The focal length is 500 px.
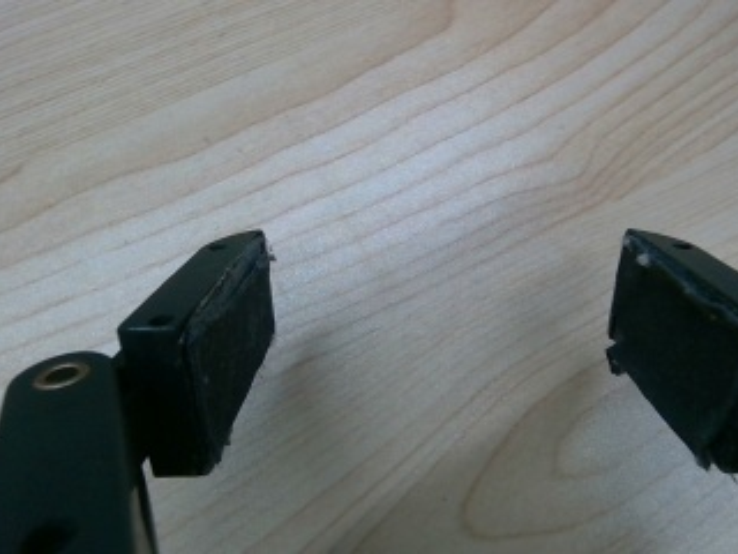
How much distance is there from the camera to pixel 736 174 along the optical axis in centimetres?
12.4

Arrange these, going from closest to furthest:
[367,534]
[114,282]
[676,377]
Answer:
[676,377] < [367,534] < [114,282]

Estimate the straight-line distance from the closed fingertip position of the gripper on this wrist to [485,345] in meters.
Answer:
0.024

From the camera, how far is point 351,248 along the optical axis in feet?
0.404

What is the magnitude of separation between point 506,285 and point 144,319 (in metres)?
0.078

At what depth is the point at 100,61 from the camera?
0.154 metres

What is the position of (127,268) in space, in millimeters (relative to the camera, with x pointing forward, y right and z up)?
(125, -58, 2)

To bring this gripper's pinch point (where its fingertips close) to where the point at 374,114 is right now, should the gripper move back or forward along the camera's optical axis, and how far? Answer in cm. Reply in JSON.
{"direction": "forward", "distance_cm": 3.2}

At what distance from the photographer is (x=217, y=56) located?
15.2 centimetres

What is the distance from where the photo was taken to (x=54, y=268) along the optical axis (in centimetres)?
12.7

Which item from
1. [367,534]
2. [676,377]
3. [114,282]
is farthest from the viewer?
[114,282]

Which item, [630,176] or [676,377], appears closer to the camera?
[676,377]

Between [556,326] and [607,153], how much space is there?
0.052m

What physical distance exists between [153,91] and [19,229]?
5.1 cm

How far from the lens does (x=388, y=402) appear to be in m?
0.108

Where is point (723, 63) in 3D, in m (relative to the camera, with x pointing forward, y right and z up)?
(0.138, 0.104, 0.063)

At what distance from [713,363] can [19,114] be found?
17.7 cm

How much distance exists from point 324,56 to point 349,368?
0.307 ft

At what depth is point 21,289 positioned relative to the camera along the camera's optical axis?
0.125m

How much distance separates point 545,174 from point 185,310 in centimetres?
9.6

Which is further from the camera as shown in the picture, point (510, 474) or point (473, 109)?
point (473, 109)

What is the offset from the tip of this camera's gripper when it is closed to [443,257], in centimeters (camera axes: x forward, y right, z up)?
(1.4, 0.5, 0.0)

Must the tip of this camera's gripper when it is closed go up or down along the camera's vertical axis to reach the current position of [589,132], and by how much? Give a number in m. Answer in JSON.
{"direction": "up", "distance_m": 0.035}

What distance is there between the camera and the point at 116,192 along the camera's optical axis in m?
0.135

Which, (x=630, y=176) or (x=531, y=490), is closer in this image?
(x=531, y=490)

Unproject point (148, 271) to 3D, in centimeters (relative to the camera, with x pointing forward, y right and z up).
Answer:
(12.5, -5.3, 0.1)

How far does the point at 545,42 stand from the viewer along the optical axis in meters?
0.146
